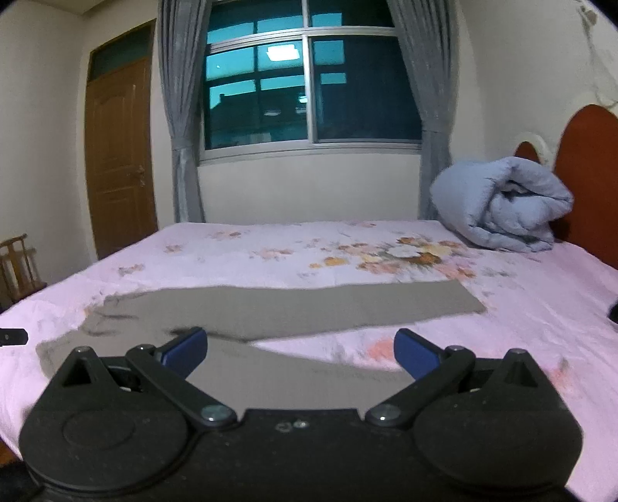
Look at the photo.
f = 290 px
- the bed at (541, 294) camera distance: 0.524 m
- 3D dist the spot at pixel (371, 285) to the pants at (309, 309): 0.167 m
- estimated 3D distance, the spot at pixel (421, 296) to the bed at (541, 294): 0.336 m
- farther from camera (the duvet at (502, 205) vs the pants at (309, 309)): The duvet
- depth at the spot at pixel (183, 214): 1.828 m
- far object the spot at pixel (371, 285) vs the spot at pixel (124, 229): The spot at pixel (124, 229)
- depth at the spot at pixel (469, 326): 0.447 m
